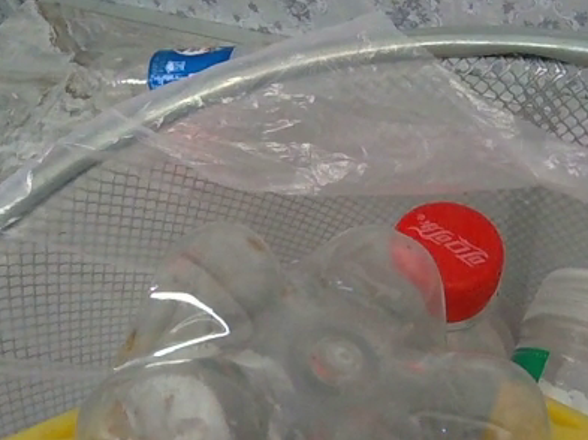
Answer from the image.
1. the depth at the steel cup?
not in the image
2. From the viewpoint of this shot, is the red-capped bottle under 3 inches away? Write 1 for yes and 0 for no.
0
